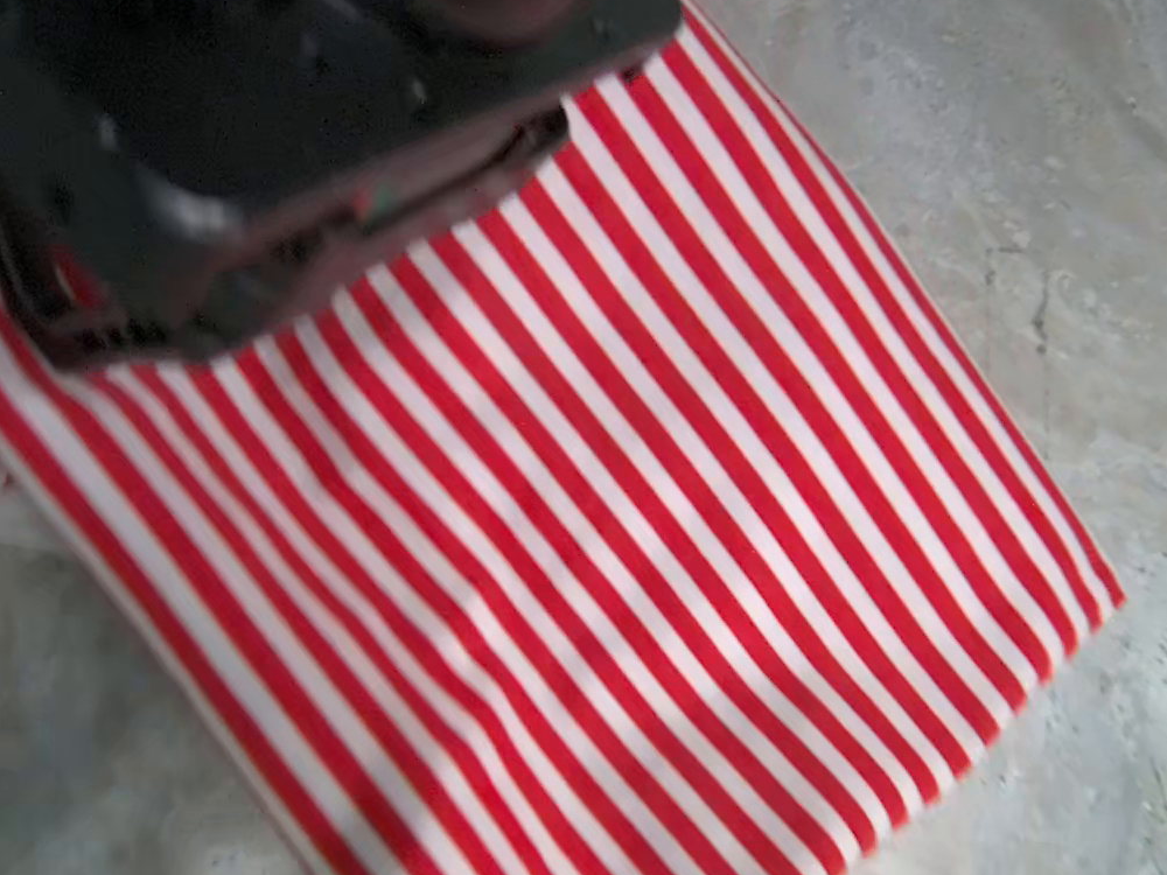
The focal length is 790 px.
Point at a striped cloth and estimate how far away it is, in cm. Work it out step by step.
Location: (605, 561)
Endpoints: (200, 713), (882, 236)
Apparent span = sqrt((882 - 200)^2 + (713 - 236)^2) = 832 px
Actual span: about 20.0 cm
Distance = focal length * actual span / apparent span = 790 * 20.0 / 832 = 19.0 cm
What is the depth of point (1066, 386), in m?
0.220
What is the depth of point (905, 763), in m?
0.197
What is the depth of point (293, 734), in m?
0.169
